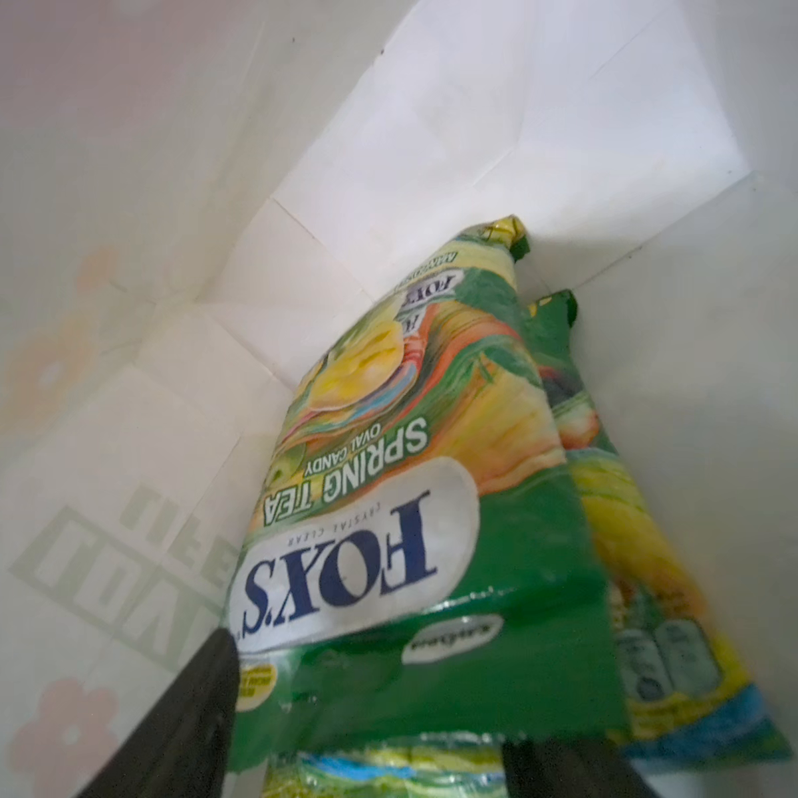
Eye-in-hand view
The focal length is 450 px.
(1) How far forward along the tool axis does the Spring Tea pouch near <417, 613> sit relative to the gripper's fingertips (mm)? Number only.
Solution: 9
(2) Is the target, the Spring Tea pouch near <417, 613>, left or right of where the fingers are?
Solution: right
